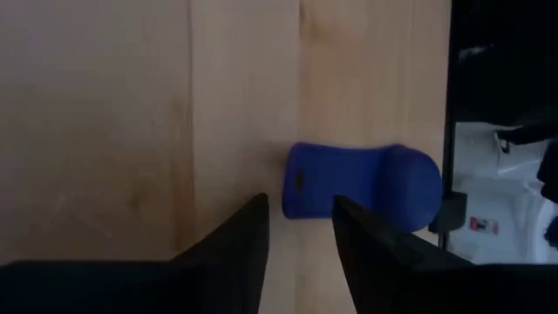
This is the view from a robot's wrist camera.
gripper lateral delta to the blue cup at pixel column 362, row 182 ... 3 cm right.
